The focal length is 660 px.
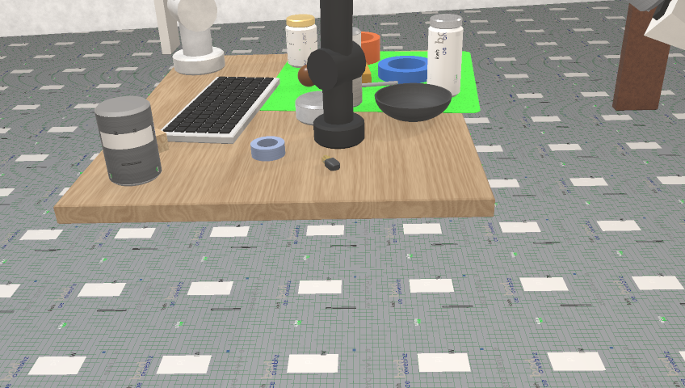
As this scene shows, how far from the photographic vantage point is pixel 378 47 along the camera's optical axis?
4.634 feet

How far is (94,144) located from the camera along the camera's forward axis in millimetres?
2634

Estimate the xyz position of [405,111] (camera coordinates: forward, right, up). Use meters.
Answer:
(1.062, 0.101, 0.132)

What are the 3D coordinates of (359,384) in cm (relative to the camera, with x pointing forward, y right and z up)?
(140.5, 3.7, -40.5)

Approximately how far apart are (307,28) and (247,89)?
0.722ft

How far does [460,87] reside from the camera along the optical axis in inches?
47.60

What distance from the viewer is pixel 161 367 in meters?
1.472

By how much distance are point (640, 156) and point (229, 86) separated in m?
1.700

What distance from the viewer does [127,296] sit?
171.5 centimetres

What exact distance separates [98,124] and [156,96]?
15.32 inches

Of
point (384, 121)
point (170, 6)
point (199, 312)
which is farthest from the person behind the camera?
point (199, 312)

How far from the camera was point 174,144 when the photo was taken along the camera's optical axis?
1056 millimetres

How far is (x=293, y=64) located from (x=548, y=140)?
1438 mm

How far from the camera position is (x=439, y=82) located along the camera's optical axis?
118.5 centimetres

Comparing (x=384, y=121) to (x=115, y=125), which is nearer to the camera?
(x=115, y=125)

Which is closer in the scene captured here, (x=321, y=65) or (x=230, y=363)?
(x=321, y=65)

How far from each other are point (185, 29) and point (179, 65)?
0.248 ft

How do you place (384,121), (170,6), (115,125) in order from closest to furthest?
(115,125) < (384,121) < (170,6)

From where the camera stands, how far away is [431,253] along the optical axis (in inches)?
72.75

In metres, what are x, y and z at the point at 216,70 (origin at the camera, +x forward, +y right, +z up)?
(1.393, -0.267, 0.260)

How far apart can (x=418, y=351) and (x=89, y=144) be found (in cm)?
173.6

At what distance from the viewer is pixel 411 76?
1275 mm
